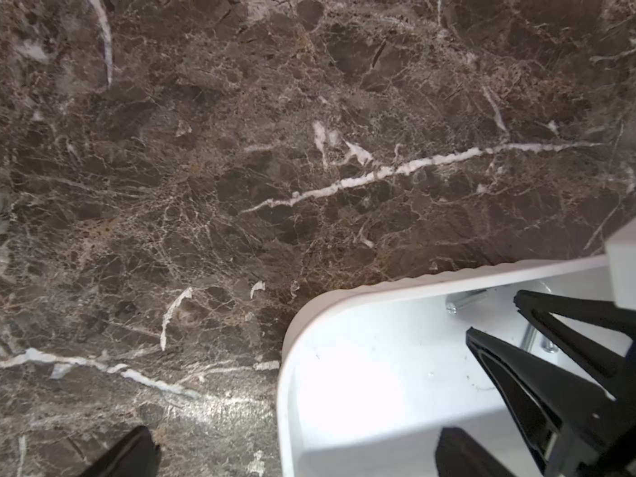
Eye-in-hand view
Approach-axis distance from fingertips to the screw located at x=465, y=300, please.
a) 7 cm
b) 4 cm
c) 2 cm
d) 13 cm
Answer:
d) 13 cm
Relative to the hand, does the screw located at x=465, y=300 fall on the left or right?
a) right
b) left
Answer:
a) right
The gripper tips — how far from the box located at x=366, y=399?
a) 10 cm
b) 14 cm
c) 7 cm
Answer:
b) 14 cm
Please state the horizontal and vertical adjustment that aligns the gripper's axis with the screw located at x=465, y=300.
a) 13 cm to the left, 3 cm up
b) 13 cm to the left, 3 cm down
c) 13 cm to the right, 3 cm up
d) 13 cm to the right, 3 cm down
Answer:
d) 13 cm to the right, 3 cm down
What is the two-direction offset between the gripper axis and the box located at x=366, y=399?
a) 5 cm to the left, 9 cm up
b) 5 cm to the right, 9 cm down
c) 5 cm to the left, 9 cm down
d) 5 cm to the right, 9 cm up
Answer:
b) 5 cm to the right, 9 cm down
